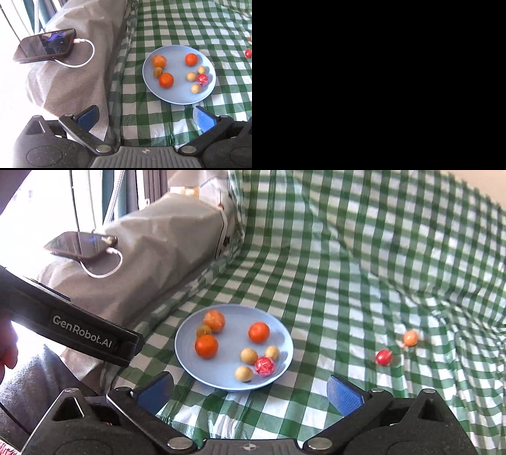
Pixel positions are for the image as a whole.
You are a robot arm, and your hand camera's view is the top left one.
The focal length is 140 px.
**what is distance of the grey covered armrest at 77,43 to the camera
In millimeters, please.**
~257mm

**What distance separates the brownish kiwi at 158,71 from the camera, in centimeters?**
~37.3cm

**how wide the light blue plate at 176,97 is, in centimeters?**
~19.9cm

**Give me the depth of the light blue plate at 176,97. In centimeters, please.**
~34.5cm

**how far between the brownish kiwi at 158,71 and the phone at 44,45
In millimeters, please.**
~279mm

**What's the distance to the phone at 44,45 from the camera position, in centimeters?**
~24.0cm

